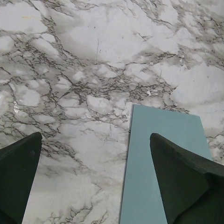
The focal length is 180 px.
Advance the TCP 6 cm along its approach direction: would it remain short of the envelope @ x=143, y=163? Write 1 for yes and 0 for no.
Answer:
0
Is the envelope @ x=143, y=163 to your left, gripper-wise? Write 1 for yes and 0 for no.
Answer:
0
